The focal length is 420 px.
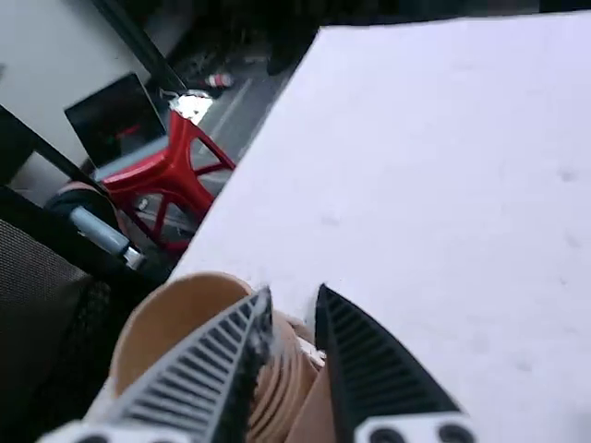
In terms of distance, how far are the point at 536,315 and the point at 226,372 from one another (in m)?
0.267

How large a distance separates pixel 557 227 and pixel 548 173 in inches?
1.83

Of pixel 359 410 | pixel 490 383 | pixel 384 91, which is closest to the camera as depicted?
pixel 359 410

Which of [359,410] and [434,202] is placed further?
[434,202]

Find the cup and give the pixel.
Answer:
(176, 315)

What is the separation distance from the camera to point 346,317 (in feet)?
0.379

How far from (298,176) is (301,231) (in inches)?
2.29

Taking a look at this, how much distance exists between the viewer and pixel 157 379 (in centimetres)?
9.4

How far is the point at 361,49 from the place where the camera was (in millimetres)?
442

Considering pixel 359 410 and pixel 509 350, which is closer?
pixel 359 410

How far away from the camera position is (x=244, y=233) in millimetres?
391

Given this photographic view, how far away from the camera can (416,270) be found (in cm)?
32.7

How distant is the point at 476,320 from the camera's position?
0.977 feet

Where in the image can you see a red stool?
[176, 176]

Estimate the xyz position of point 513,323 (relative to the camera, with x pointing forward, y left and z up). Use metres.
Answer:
(0.289, -0.156, -0.073)

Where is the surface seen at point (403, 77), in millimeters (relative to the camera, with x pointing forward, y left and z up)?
(407, -112, 135)

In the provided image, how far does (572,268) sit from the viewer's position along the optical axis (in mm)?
294

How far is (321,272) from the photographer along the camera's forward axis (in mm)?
347

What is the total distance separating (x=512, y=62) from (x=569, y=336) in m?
0.237
